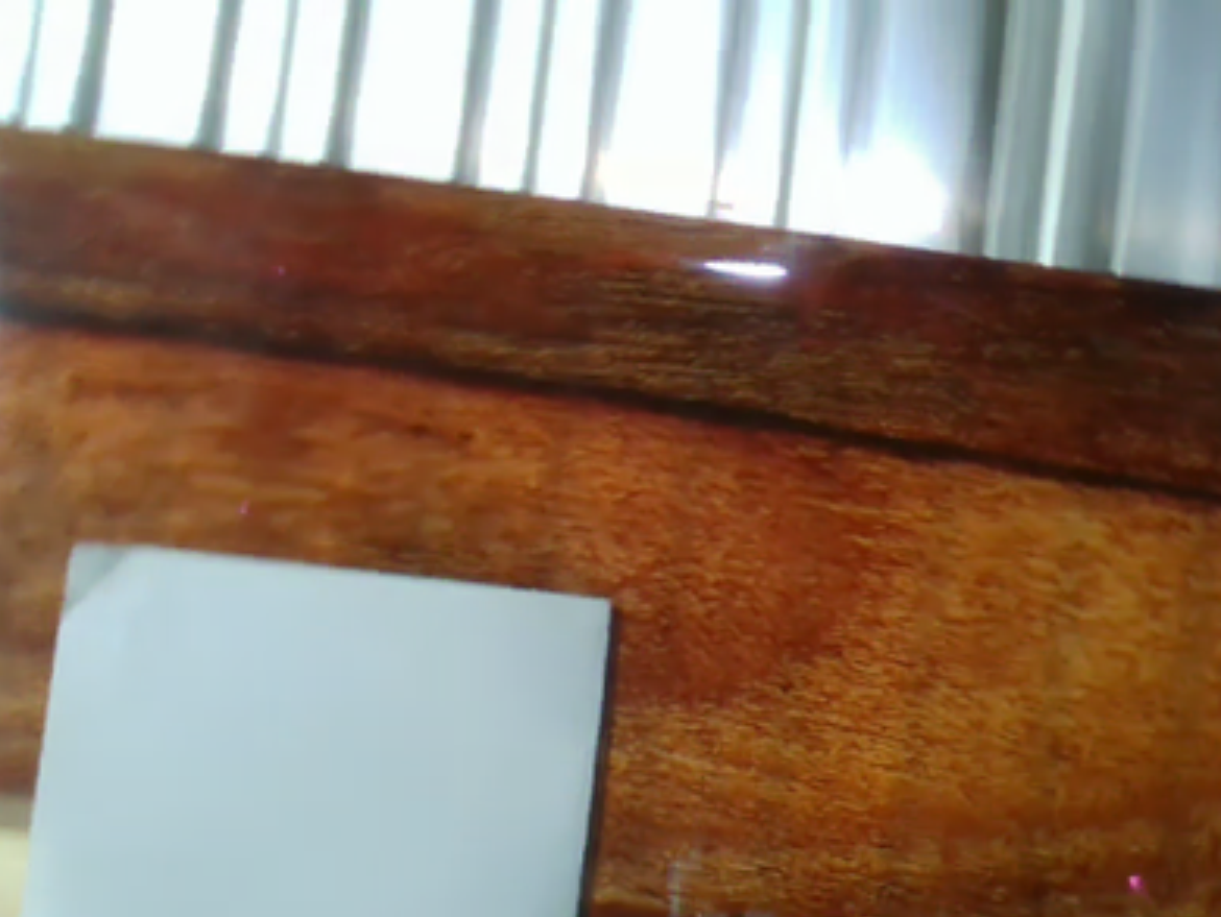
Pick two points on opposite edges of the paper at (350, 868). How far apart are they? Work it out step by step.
Actual span ≈ 15.0 cm
Edges: (33, 831), (577, 895)
Span in the image = √((577 − 33)² + (895 − 831)²) = 548 px
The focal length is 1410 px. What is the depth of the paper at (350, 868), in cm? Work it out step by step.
Depth = focal length × actual span / span in the image = 1410 × 15.0 / 548 = 38.6 cm
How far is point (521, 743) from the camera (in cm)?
42.8
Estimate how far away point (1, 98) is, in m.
0.443
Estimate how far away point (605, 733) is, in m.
0.428
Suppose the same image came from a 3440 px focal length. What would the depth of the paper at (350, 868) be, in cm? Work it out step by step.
Depth = focal length × actual span / span in the image = 3440 × 15.0 / 548 = 94.2 cm
